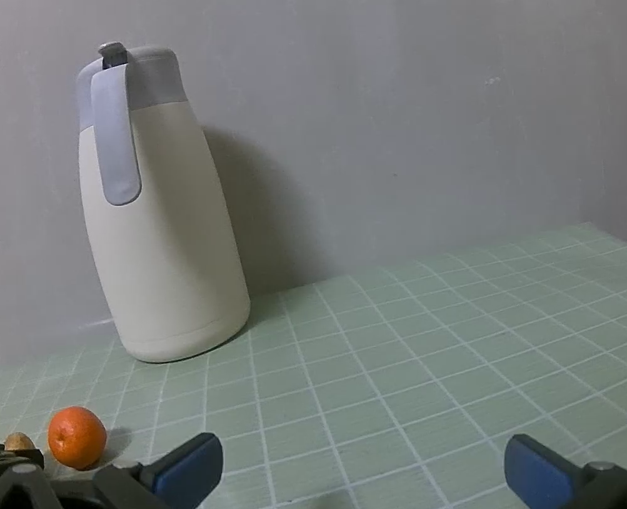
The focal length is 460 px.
Q1. Work out which of the brown fruit located at column 19, row 441 and point column 607, row 221 is closer to the camera.
A1. brown fruit located at column 19, row 441

Q2. how far apart the mandarin located at column 76, row 438 and the brown fruit located at column 19, row 441
Answer in millimeters. Leave out the unit.
A2. 48

Q3. How much distance separates the camera from the mandarin located at column 76, row 438, in millimeters? Leave out the unit.
A3. 231

Q4. Quick one: depth of point column 424, row 265, in millimeters? Leave out the unit.
A4. 476

Q5. Is point column 127, row 381 in front of point column 449, row 432, as seen from the camera?
A5. no

Q6. Which of point column 115, row 118 and point column 562, row 398 is at the front, depth-wise?
A6. point column 562, row 398

Q7. What's the distance between point column 127, row 381 and point column 591, row 62, in millimeters? Leave out the unit.
A7. 637

